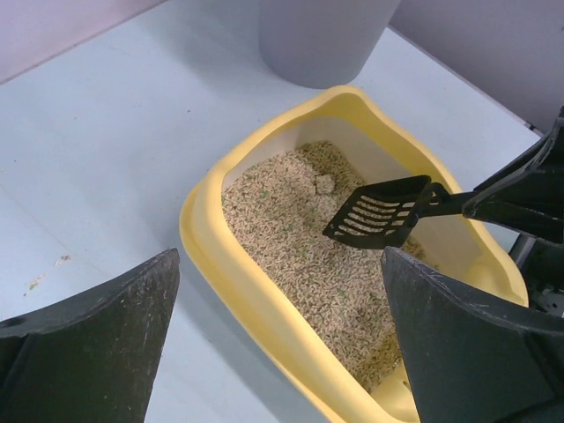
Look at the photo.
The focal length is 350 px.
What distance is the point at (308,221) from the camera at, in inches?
About 17.5 inches.
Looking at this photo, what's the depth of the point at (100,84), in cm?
About 50.5 centimeters.
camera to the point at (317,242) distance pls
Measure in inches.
About 16.7 inches.
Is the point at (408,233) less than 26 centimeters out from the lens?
Nope.
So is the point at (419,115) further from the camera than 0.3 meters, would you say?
Yep.
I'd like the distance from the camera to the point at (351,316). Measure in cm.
About 40.4 centimeters.
